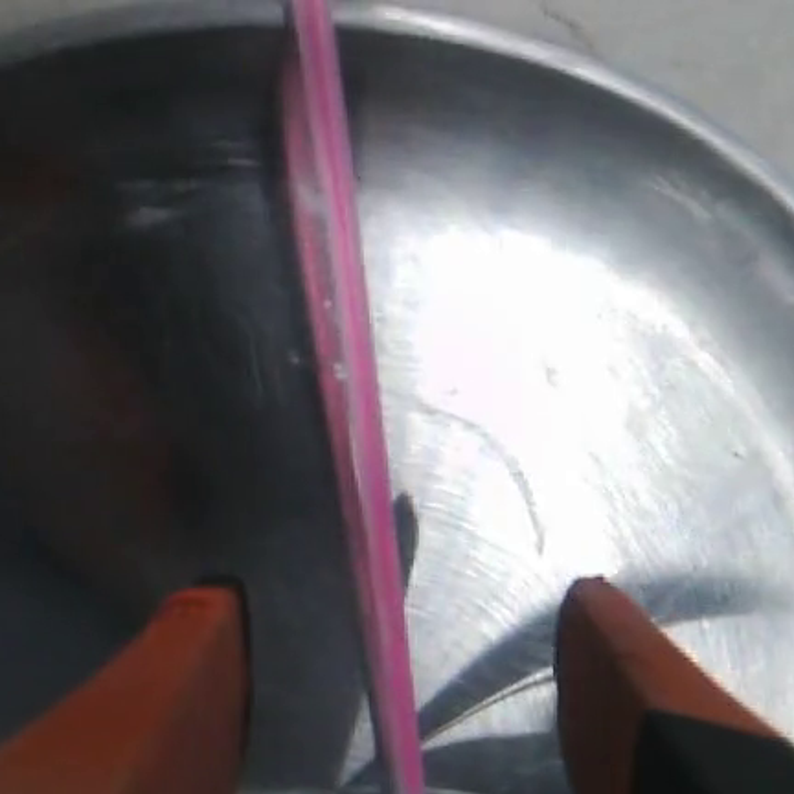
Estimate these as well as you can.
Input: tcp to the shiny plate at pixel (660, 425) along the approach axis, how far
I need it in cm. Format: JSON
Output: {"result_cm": 3.6}
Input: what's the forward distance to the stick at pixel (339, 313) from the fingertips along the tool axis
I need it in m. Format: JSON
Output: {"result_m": 0.026}
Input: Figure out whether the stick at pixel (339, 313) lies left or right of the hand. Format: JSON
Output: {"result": "left"}
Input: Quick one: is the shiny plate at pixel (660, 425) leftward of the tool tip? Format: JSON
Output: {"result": false}
